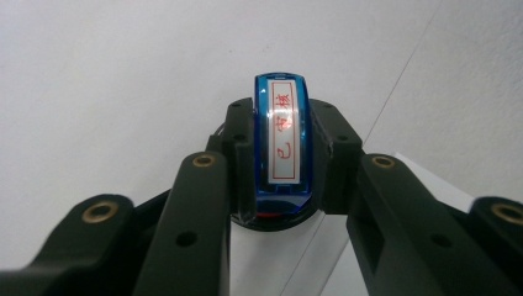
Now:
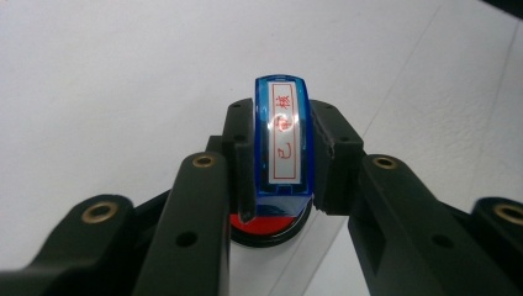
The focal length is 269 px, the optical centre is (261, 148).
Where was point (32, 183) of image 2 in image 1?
[40, 180]
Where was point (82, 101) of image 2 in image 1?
[76, 90]
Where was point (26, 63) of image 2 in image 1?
[19, 57]
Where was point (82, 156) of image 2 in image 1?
[82, 148]
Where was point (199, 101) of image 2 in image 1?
[196, 72]
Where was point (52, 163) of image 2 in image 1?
[55, 158]
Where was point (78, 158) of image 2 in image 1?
[79, 151]
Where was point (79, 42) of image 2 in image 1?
[67, 26]
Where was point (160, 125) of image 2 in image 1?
[158, 104]
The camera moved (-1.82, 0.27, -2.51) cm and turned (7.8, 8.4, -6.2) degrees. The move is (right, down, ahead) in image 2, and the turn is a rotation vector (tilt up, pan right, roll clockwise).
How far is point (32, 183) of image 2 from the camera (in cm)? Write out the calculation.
Same point in image 1: (40, 180)
Lens distortion: small
With the camera's turn undone = (40, 180) rotated by (-7.8, -8.4, 6.2) degrees = (-47, 195)
Disparity in x = -47 - 32 = -79 px
Pixels from centre = -47 - 261 = -308 px
Depth = (focal length × move right - pixels from centre × move ahead) / disparity = (269 × (-1.82) - (-308) × (-2.51)) / (-79) = (-489.58 - 773.08) / (-79) = -1262.66 / (-79) = 16.0 cm
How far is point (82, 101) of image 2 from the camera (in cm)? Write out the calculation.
Same point in image 1: (76, 90)
Lens distortion: small
With the camera's turn undone = (76, 90) rotated by (-7.8, -8.4, 6.2) degrees = (24, 99)
Disparity in x = 24 - 82 = -58 px
Pixels from centre = 24 - 261 = -237 px
Depth = (focal length × move right - pixels from centre × move ahead) / disparity = (269 × (-1.82) - (-237) × (-2.51)) / (-58) = (-489.58 - 594.87) / (-58) = -1084.45 / (-58) = 18.7 cm
